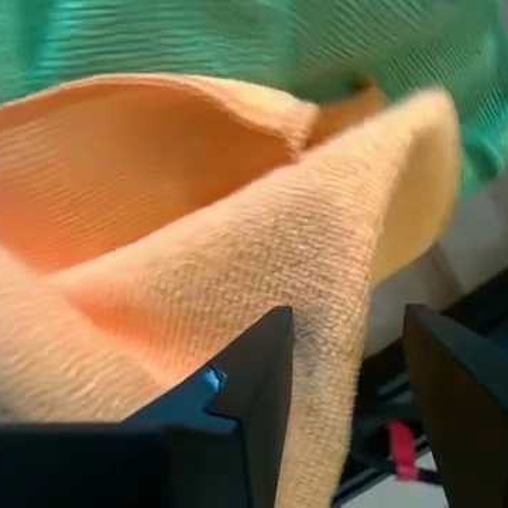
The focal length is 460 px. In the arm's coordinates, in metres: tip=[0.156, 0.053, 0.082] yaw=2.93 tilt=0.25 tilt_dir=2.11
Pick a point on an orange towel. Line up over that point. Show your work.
Orange towel: at (326, 305)
Going straight down, the gripper lands at: (360, 326)
Gap right in the picture ≈ -0.008 m
Gap up in the picture ≈ 0.005 m
Picture right, in the arm's axes = (cos(yaw), sin(yaw)) = (cos(2.93), sin(2.93)) = (-0.978, 0.210)
Picture up, in the arm's axes = (-sin(yaw), cos(yaw)) = (-0.210, -0.978)
Move = gap right × picture right + gap up × picture up = -0.008 × (-0.978, 0.210) + 0.005 × (-0.210, -0.978) = (0.007, -0.007) m
New position = tip + move = (0.156, 0.053) + (0.007, -0.007) = (0.163, 0.046) m
Distance to move = √(0.007² + (-0.007)²) = 0.010 m
Lined up before moving (within 0.02 m)? 0.010 < 0.02, so yes
